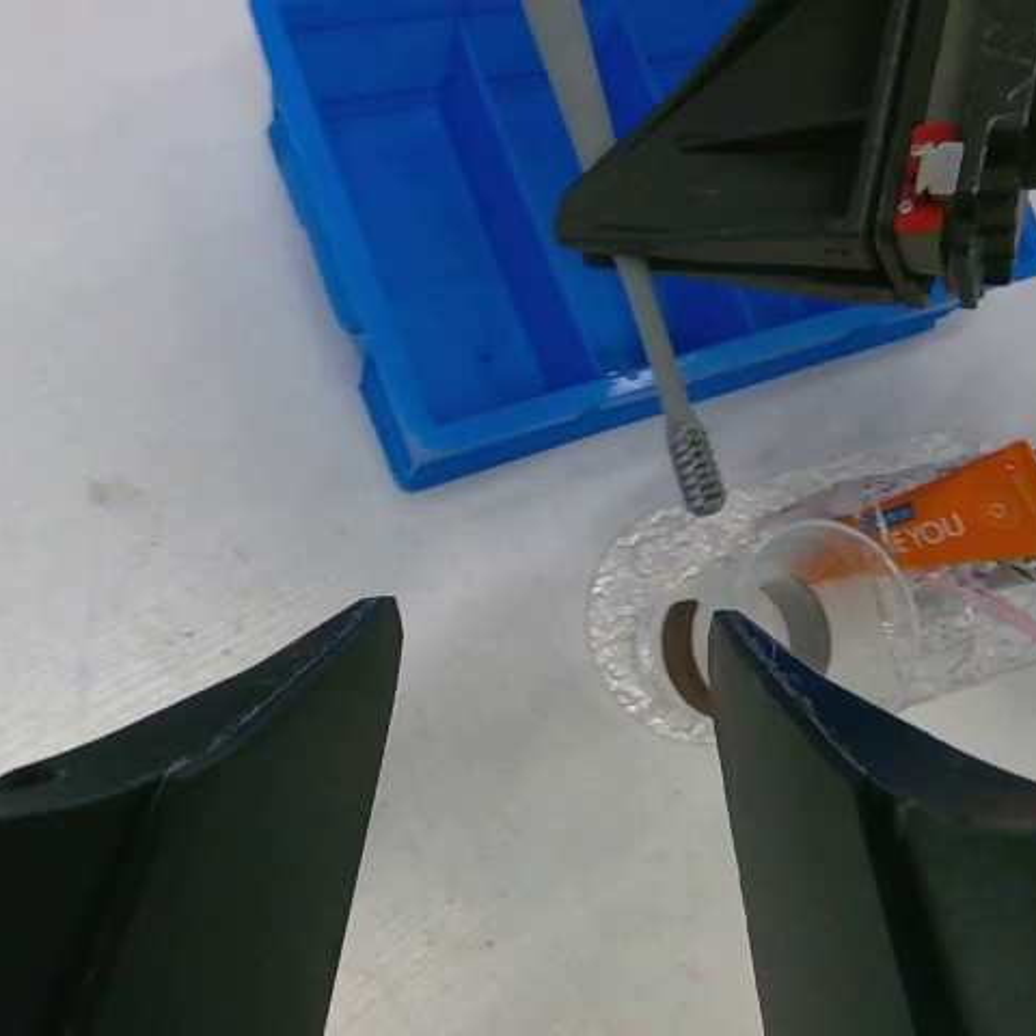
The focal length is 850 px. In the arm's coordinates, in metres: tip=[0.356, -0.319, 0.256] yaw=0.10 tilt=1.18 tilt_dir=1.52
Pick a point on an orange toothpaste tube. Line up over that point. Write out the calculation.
Orange toothpaste tube: at (998, 508)
Going straight down, the gripper lands at: (386, 700)
Error right in the picture ≈ 0.204 m
Error up in the picture ≈ 0.069 m
Picture right, in the arm's axes = (cos(yaw), sin(yaw)) = (cos(0.10), sin(0.10)) = (0.995, 0.100)
Picture up, in the arm's axes = (-sin(yaw), cos(yaw)) = (-0.100, 0.995)
Move = error right * picture right + error up * picture up = 0.204 * (0.995, 0.100) + 0.069 * (-0.100, 0.995) = (0.196, 0.089) m
Target = tip + move = (0.356, -0.319) + (0.196, 0.089) = (0.552, -0.230) m
Distance to move = sqrt(0.196^2 + 0.089^2) = 0.215 m
Lined up already (within 0.02 m)? 0.215 >= 0.02, so no
